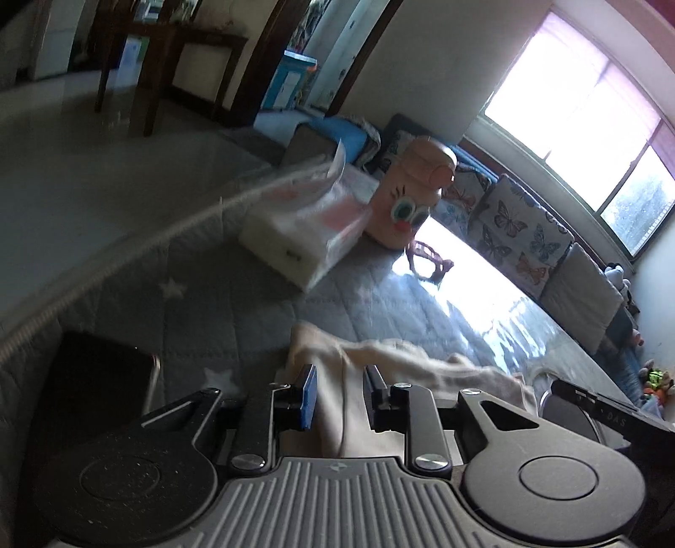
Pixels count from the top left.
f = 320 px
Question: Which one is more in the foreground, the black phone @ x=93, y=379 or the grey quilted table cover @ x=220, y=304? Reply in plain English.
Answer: Looking at the black phone @ x=93, y=379 and the grey quilted table cover @ x=220, y=304, what sits nearer the lens is the black phone.

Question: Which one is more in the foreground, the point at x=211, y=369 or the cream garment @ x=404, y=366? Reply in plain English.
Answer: Looking at the point at x=211, y=369 and the cream garment @ x=404, y=366, what sits nearer the lens is the point at x=211, y=369.

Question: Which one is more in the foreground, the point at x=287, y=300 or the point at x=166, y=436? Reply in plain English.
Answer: Looking at the point at x=287, y=300 and the point at x=166, y=436, what sits nearer the lens is the point at x=166, y=436.

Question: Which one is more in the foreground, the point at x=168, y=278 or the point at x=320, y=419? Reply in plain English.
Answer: Looking at the point at x=168, y=278 and the point at x=320, y=419, what sits nearer the lens is the point at x=320, y=419.

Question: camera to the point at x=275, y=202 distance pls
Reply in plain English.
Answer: The z-distance from the camera to the point at x=275, y=202 is 0.277 m.

